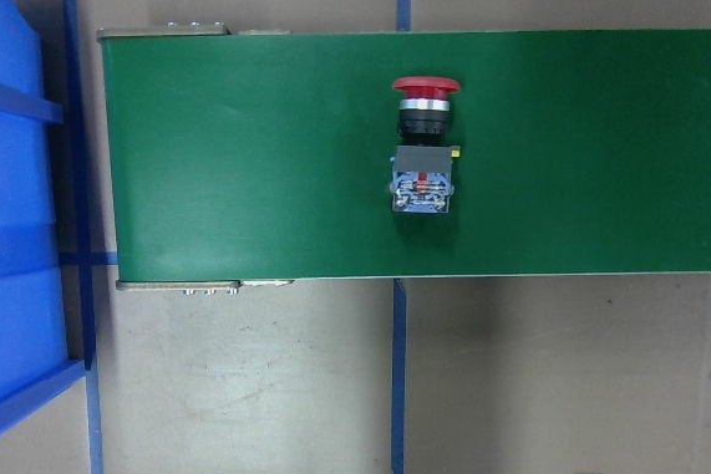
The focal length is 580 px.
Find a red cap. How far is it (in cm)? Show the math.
Location: (421, 86)
Edges: (392, 85), (459, 89)
Apparent size = sqrt((459 - 392)^2 + (89 - 85)^2) = 67 px
Physical size: about 4.1 cm
Depth = focal length * physical size / apparent size = 580 * 4.1 / 67 = 35.5 cm
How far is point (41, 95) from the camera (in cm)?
41.3
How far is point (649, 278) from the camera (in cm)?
44.0
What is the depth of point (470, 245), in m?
0.368
